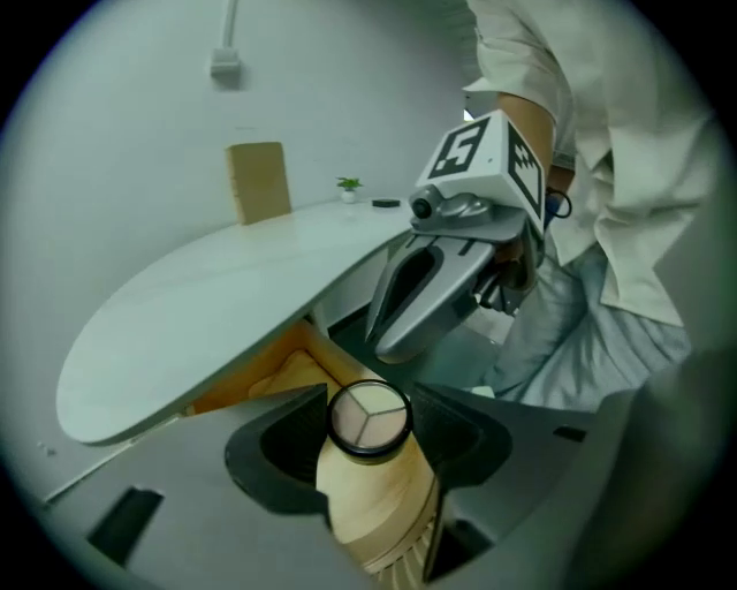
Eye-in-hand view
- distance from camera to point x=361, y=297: 44.8 inches
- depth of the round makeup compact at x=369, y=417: 3.3 inches
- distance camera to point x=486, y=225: 3.6 inches
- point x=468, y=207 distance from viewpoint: 3.7 inches
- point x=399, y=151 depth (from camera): 32.1 inches
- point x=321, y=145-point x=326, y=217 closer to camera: Point x=326, y=217
